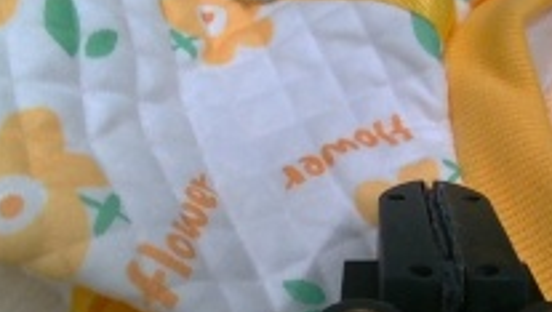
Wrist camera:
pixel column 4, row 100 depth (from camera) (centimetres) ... 10
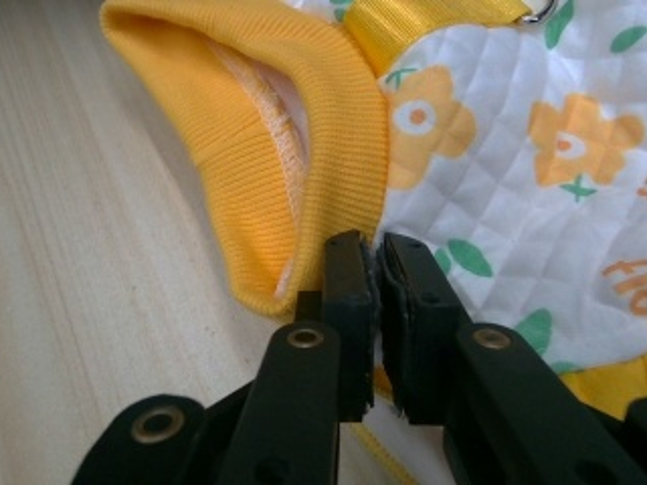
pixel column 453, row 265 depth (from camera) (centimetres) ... 10
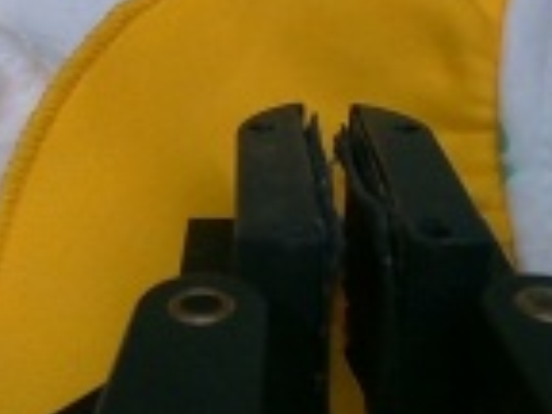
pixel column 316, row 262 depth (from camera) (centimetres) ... 7
